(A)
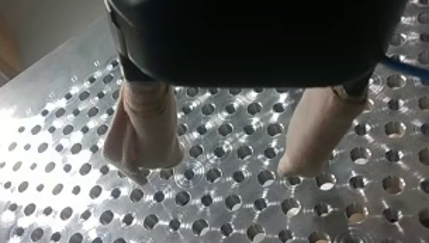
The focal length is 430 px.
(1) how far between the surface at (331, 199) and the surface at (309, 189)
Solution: Approximately 0.4 inches.
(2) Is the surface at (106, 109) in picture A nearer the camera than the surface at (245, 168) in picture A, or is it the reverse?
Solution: The surface at (245, 168) in picture A is nearer.
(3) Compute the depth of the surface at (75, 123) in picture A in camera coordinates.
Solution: Roughly 11.2 inches from the viewpoint.
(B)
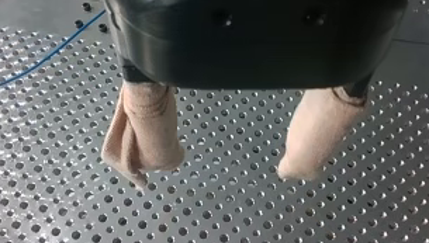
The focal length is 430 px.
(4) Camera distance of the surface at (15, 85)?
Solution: Roughly 19.7 inches from the viewpoint.
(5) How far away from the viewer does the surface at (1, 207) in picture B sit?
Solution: The depth is 16.8 inches.
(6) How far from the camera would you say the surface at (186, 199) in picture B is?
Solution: About 17.0 inches.
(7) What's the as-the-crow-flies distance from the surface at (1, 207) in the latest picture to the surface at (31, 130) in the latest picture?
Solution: 3.5 inches or so.
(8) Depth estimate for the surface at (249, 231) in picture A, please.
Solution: That's 7.7 inches.
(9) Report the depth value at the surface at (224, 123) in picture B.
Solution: Maybe 18.9 inches.
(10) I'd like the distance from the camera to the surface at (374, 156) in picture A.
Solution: I'd estimate 7.7 inches.
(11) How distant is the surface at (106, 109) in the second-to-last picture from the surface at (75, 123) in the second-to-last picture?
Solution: About 0.9 inches.
